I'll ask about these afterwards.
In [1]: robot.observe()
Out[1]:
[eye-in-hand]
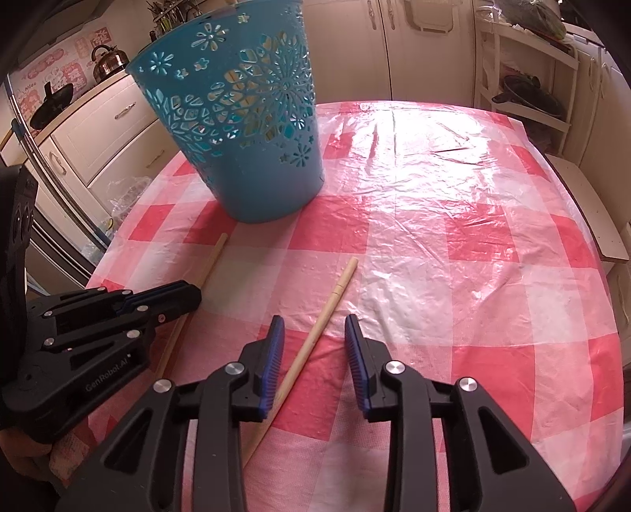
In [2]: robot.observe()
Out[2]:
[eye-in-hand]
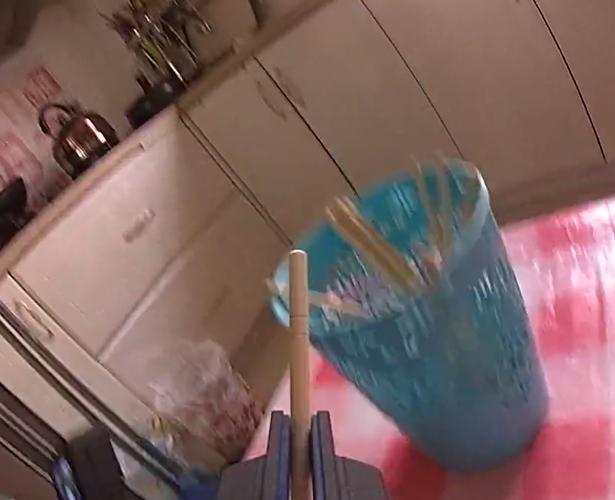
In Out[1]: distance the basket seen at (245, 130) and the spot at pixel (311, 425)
Approx. 6.5 inches.
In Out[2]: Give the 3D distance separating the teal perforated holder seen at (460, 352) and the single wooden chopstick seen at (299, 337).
Approx. 4.0 inches.
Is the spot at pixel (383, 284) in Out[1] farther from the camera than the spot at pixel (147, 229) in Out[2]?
No.
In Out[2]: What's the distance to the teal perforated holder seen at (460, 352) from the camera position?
Approx. 8.2 inches.
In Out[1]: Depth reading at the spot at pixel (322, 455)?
Approx. 3.6 inches.
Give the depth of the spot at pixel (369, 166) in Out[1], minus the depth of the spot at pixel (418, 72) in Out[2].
-34.8 inches.
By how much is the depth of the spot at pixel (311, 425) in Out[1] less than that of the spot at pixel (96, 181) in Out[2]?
44.2 inches.
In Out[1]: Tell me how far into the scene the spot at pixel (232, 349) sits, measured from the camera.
Approx. 5.3 inches.
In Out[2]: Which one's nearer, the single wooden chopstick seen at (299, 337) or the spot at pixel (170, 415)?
The single wooden chopstick seen at (299, 337).
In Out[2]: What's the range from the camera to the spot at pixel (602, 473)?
Approx. 8.0 inches.
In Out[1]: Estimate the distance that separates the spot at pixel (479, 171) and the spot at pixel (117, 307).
Approx. 12.2 inches.
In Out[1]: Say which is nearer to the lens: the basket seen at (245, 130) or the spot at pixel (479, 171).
The basket seen at (245, 130).
